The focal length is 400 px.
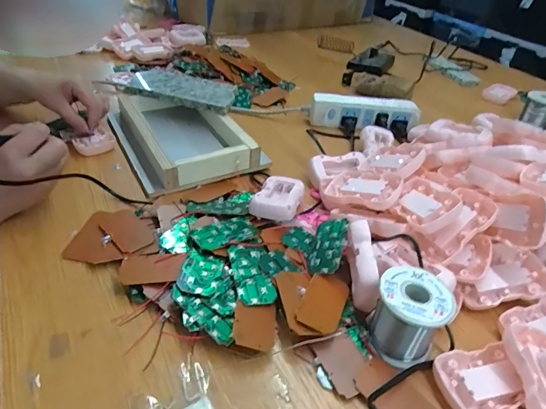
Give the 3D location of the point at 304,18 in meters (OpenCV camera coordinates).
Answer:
(0.103, -0.604, 1.293)

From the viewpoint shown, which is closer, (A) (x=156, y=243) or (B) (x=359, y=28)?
(A) (x=156, y=243)

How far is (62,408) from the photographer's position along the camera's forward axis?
29.8 centimetres

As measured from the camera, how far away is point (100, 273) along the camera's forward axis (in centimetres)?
40.1

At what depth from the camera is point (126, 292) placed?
0.381m

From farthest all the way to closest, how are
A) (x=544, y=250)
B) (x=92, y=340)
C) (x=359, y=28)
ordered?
(x=359, y=28)
(x=544, y=250)
(x=92, y=340)

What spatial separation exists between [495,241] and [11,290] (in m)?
0.487

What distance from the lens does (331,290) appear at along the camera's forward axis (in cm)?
38.3

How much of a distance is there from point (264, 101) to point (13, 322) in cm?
57.7

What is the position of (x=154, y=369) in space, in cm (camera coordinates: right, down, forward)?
(-9.7, 13.4, 32.8)

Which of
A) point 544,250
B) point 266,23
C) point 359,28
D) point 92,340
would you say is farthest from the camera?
point 359,28

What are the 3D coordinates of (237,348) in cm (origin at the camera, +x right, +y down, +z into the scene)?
(-2.9, 12.0, 33.6)

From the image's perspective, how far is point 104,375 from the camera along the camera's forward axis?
1.047 ft

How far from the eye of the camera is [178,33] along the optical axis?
108.2cm

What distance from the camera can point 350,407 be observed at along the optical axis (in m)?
0.317

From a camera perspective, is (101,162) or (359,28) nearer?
(101,162)

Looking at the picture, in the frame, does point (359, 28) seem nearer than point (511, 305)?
No

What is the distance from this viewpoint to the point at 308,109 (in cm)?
72.0

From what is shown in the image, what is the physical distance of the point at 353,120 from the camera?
27.90 inches

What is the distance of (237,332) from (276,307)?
0.151 ft

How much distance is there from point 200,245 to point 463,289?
27.7cm

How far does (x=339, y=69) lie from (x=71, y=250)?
33.31 inches

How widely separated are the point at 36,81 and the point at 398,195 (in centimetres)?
53.3
